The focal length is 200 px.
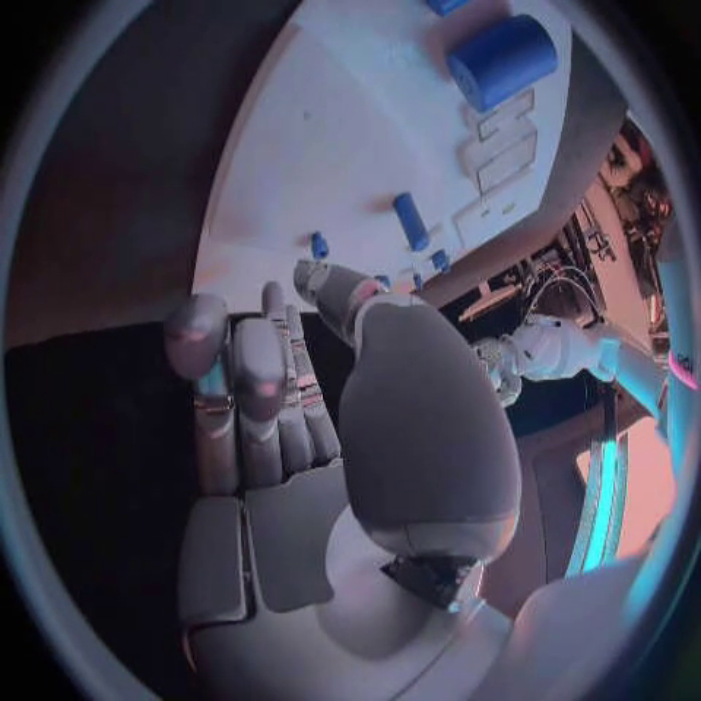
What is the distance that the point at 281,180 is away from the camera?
94 millimetres

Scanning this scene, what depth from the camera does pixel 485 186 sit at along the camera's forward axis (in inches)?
4.95

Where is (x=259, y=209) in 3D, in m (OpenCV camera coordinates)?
(-0.054, -0.070, 0.104)

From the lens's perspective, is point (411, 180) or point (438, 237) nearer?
point (411, 180)

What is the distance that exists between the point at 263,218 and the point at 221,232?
29mm

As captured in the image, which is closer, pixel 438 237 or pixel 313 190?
pixel 313 190

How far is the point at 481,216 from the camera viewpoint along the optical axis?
194 millimetres

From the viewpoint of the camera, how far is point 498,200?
0.17 metres

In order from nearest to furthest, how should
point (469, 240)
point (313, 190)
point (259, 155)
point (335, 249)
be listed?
point (259, 155) < point (313, 190) < point (335, 249) < point (469, 240)

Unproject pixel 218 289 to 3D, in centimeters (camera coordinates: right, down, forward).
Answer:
(-12.3, -4.6, 16.3)

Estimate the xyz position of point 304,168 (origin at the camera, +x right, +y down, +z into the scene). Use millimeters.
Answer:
(-24, -84, 94)

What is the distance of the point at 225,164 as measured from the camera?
2.91 inches

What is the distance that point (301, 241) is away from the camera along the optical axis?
0.15 metres

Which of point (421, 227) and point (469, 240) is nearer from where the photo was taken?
point (421, 227)

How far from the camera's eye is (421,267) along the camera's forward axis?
0.952 ft

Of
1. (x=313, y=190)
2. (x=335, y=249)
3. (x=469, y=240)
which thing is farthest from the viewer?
(x=469, y=240)

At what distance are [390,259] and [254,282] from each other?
16.5cm

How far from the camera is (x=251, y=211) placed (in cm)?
10.2

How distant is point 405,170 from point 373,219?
0.05m

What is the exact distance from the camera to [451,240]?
0.768ft

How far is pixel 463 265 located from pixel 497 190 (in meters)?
0.23

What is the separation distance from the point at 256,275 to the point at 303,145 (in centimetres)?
11.3

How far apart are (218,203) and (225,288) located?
9.4 centimetres
